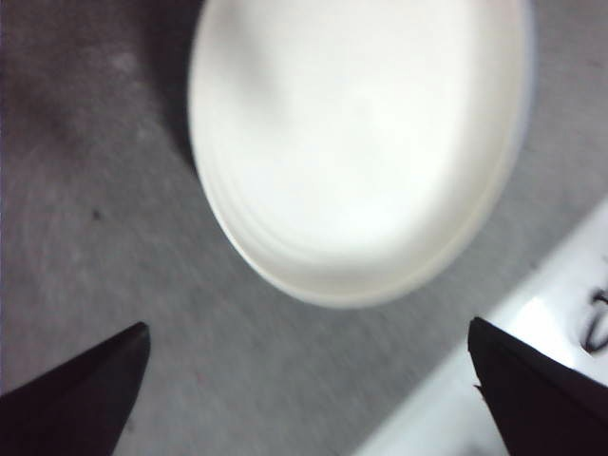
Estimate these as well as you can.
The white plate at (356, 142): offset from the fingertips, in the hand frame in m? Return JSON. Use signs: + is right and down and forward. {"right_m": 0.024, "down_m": -0.032, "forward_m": 0.131}
